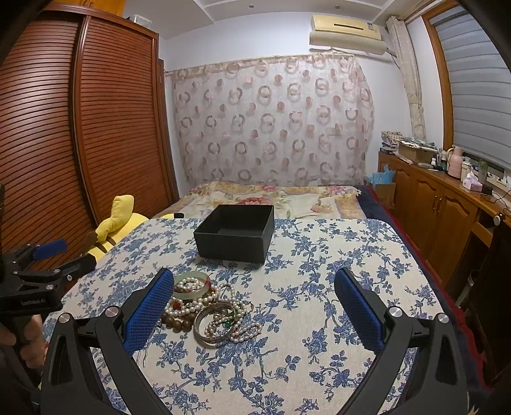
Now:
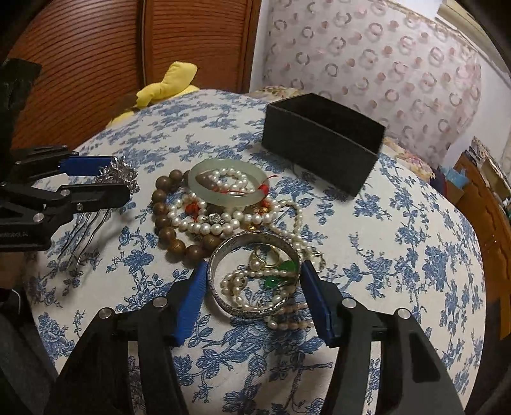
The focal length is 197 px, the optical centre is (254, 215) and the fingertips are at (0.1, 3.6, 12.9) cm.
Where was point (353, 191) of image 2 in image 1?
[261, 260]
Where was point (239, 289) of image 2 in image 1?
[213, 331]
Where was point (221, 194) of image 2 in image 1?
[188, 293]
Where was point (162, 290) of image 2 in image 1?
[177, 346]
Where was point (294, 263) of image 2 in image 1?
[235, 311]
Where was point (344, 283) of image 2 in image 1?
[268, 310]
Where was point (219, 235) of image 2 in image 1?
[195, 312]
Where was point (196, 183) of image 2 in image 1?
[172, 291]
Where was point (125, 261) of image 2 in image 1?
[152, 341]
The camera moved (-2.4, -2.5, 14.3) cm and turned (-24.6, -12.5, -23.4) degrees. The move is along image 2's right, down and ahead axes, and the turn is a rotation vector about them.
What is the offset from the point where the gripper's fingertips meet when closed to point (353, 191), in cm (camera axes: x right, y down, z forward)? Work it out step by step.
Same point in image 1: (261, 260)
Lens distortion: too large to triangulate
Estimated depth ≈ 18.8 cm
Right of the camera ≈ 10.5 cm
Down from the camera ≈ -2.6 cm
Offset = (right, down, depth) - fingertips = (10.5, -2.6, 18.8) - (0.1, 3.6, 12.9) = (10.4, -6.2, 5.9) cm
Between the fingers? no
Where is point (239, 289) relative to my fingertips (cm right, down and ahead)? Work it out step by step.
Same point in image 1: (213, 331)
Lens distortion: too large to triangulate
Estimated depth ≈ 12.2 cm
Right of the camera ≈ -1.0 cm
Down from the camera ≈ 4.8 cm
Offset = (right, down, depth) - fingertips = (-1.0, 4.8, 12.2) - (0.1, 3.6, 12.9) = (-1.1, 1.2, -0.7) cm
Between the fingers? yes
